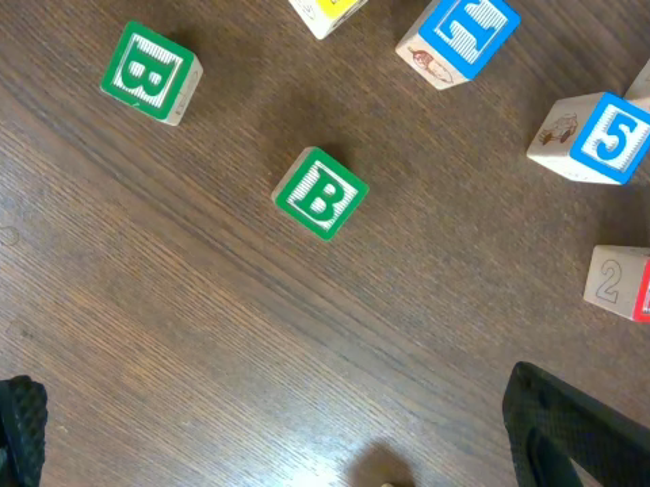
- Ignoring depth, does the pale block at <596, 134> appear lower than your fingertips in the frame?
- No.
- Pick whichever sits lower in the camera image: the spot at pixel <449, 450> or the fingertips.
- The spot at pixel <449, 450>.
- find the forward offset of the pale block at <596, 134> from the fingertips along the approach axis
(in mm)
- Around 115 mm.
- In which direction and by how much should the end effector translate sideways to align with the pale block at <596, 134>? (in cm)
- 14.1 cm right.
